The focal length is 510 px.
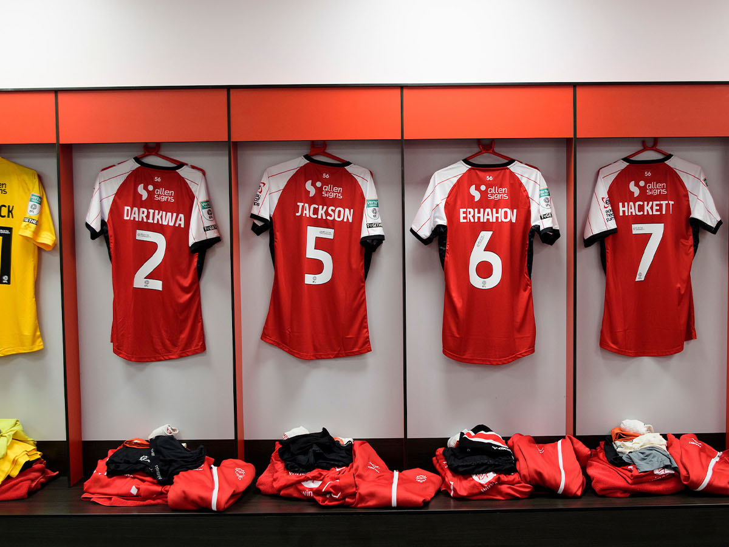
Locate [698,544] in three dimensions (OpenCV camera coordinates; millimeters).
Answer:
(1569, 1270, 2299)

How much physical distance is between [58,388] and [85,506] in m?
0.74

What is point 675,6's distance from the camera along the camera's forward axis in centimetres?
252

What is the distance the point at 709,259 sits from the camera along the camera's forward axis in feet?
8.95

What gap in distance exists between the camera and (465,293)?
2.67 m

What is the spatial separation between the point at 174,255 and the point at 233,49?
1.12m

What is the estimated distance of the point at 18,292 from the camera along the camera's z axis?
2.91 meters

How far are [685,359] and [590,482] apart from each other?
900 mm

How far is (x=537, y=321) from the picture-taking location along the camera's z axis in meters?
2.79

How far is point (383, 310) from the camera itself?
287 centimetres

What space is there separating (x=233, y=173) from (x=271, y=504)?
169cm

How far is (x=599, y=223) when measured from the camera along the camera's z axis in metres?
2.62

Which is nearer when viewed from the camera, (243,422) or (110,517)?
(110,517)

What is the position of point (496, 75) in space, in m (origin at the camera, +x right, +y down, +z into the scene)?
(0.67, -1.01, 2.58)

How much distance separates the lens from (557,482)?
2.39 m

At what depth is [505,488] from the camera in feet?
7.93

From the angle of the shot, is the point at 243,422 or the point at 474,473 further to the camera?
the point at 243,422

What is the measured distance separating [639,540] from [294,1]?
10.2 feet

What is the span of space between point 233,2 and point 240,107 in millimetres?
532

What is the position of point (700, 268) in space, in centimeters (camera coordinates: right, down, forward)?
(188, -3, 273)
